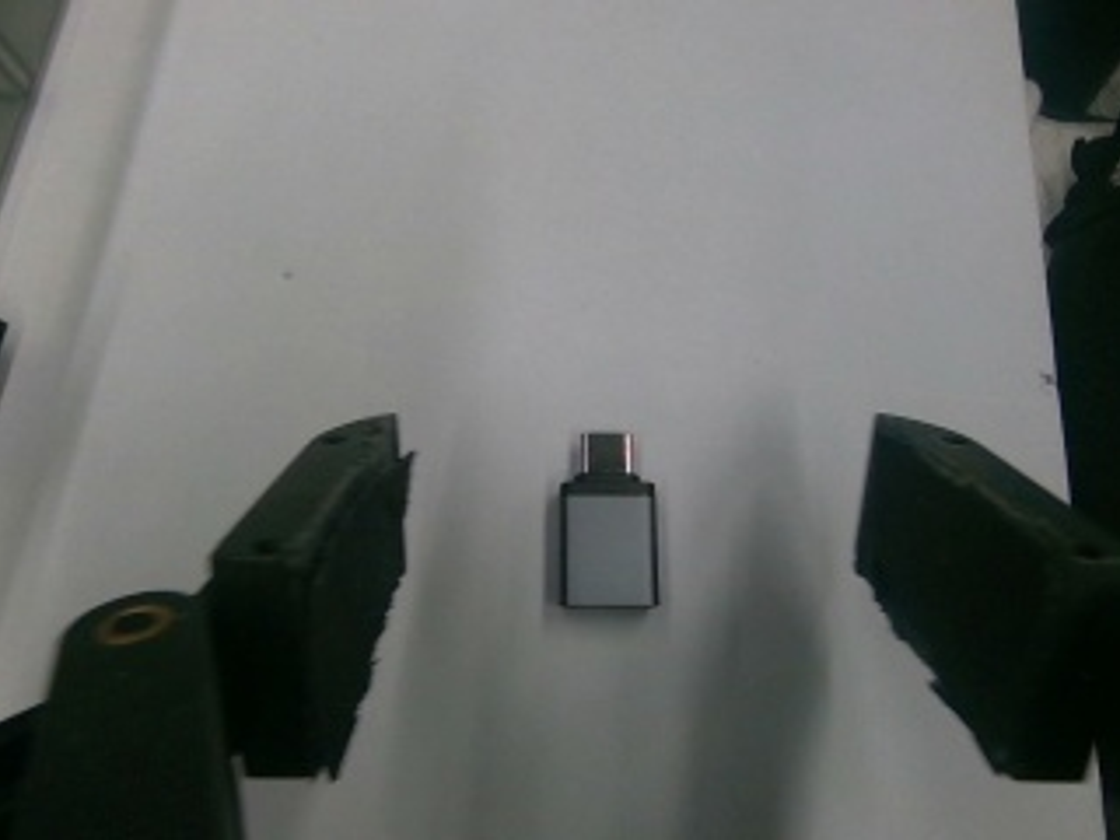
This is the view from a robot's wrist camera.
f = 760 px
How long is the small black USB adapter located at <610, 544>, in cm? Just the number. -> 2.7
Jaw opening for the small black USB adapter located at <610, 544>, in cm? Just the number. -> 1.4
